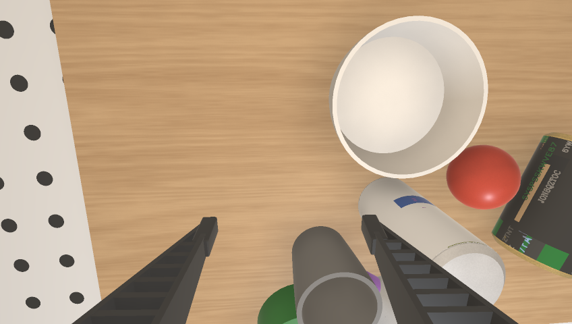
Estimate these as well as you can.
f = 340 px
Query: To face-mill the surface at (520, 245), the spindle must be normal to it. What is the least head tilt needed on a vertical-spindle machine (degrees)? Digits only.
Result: 66
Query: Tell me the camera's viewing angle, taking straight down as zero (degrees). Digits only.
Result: 16
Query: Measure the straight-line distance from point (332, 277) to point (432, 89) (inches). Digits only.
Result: 7.1
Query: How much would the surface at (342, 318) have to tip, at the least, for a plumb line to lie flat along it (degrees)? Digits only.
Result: 3
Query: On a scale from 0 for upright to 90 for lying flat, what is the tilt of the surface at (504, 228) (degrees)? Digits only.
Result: 6
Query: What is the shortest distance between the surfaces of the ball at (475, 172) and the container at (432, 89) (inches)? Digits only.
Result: 0.8
